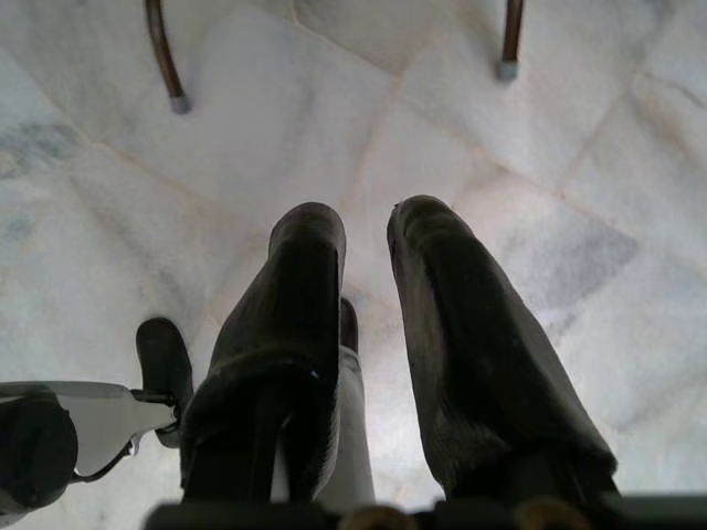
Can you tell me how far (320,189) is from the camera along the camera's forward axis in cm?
64.8

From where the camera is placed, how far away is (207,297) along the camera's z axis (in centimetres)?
66.5

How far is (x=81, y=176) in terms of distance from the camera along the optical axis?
0.669 m

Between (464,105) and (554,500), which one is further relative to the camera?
(464,105)

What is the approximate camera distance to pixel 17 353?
69.3 cm

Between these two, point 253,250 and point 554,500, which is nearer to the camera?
point 554,500

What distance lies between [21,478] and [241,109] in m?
0.507

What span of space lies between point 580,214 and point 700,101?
226 mm

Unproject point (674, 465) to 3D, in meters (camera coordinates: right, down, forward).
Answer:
(0.470, 0.299, 0.649)

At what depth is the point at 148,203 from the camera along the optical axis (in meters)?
0.664

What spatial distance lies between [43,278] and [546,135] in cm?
78.4

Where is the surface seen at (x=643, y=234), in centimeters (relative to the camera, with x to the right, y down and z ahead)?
(41.5, -3.9, 63.3)

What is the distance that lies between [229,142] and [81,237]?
0.894 feet

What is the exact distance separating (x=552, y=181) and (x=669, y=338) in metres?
0.284

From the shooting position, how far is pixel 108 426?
16.85 inches

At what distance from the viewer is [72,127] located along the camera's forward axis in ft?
2.189

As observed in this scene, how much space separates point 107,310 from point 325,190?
38.2 cm

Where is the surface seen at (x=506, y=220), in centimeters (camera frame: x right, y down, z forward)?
(22.0, -5.9, 64.0)

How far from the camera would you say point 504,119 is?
24.80 inches

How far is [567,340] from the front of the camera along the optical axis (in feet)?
2.129
